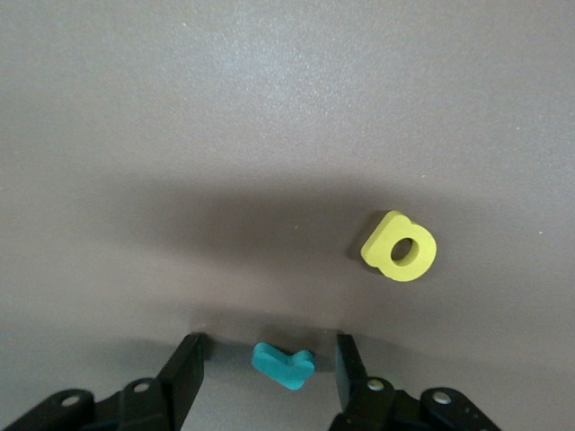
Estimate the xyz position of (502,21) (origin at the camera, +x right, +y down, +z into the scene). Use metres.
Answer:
(0.077, -0.072, 0.126)

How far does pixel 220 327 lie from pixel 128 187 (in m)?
0.07

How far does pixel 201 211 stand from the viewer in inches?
5.55

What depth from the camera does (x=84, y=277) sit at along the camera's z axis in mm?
147

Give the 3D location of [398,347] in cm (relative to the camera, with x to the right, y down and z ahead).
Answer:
(4.8, 5.7, 15.4)

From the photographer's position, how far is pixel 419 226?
0.440 ft

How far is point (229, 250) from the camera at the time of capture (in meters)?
0.14

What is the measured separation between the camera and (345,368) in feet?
0.41

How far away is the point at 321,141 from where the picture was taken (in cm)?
13.5

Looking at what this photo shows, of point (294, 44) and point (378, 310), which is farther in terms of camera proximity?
point (378, 310)

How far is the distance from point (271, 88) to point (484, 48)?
3.16 inches

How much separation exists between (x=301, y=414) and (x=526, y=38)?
0.18 metres

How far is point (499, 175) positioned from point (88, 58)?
16.4 centimetres

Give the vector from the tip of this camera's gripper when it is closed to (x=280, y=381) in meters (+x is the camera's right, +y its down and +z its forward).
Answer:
(0.006, 0.008, -0.014)

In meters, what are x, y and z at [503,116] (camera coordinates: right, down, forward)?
(0.082, -0.040, 0.133)

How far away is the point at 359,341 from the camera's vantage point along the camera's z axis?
154mm

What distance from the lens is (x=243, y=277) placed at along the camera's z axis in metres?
0.15

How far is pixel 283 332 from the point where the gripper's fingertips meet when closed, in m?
0.02

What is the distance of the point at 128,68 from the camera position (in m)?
0.13

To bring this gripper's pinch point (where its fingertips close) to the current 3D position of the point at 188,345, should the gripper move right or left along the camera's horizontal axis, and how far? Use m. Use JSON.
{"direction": "left", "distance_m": 0.032}

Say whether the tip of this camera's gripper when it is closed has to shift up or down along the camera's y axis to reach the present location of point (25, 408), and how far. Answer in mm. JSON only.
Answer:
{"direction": "down", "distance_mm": 25}

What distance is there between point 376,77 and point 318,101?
23 mm

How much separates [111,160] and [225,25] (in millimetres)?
67
